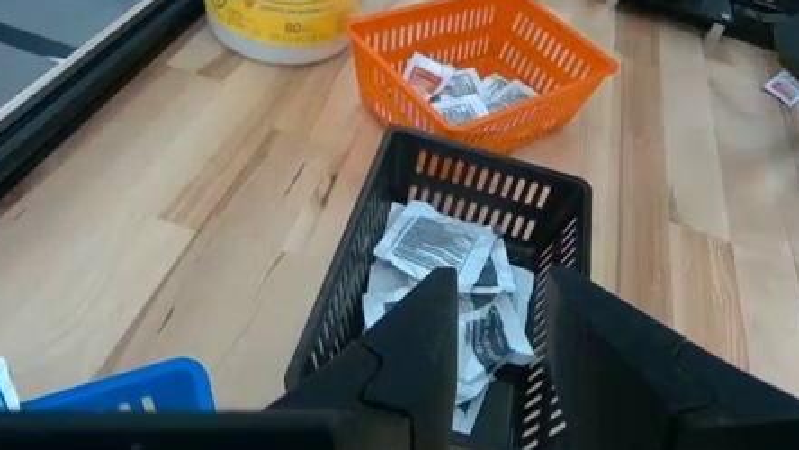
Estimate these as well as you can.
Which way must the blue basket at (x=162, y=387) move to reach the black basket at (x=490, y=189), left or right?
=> right
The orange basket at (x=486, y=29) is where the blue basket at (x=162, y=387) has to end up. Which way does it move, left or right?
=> right
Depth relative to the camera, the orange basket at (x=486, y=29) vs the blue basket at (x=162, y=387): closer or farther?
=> farther
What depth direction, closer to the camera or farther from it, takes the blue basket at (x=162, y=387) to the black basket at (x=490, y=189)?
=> farther
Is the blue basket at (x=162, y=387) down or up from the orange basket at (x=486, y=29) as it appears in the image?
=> down
